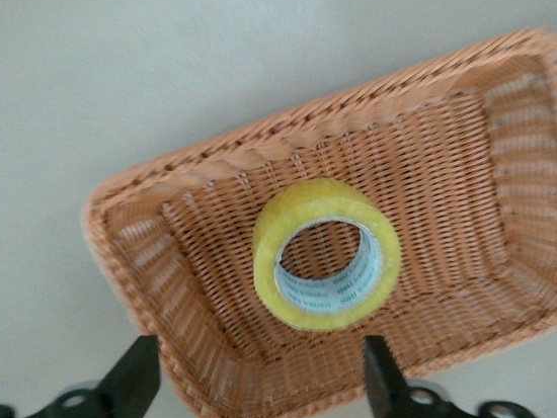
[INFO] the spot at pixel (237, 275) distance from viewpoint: 339 millimeters
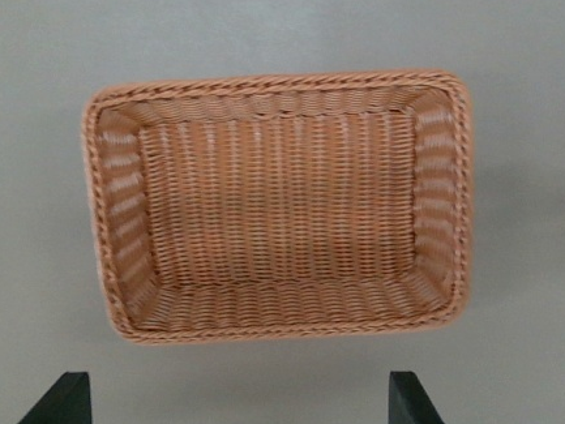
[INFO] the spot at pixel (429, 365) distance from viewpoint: 565 millimeters
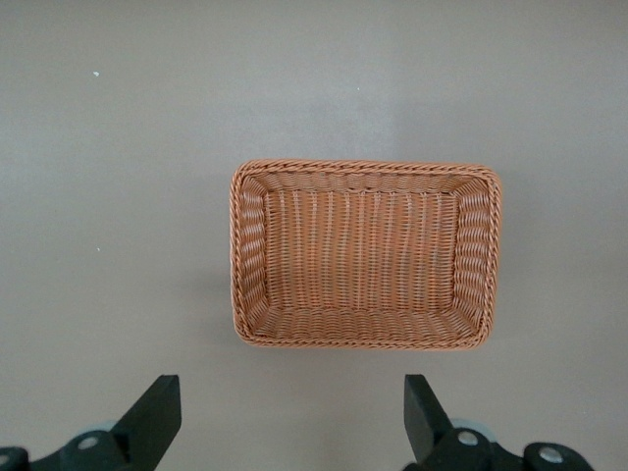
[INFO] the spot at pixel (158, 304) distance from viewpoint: 557 millimeters
